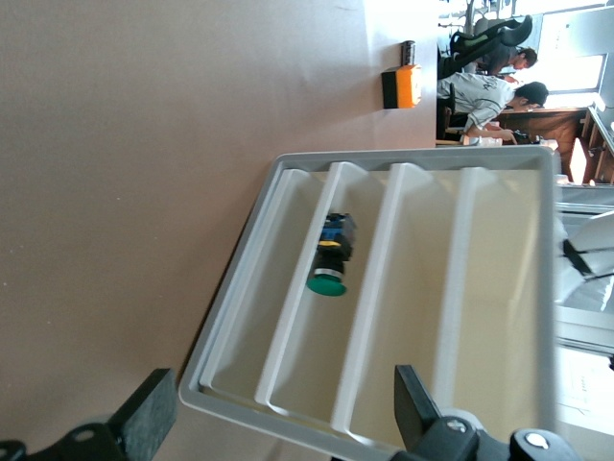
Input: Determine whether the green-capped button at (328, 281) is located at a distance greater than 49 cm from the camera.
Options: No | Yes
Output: No
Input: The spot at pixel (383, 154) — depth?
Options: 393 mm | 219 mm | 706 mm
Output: 393 mm
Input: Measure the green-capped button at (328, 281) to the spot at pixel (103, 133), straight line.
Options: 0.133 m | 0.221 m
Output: 0.221 m
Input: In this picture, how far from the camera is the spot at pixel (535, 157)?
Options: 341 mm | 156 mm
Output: 341 mm
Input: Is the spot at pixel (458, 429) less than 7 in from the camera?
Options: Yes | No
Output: Yes
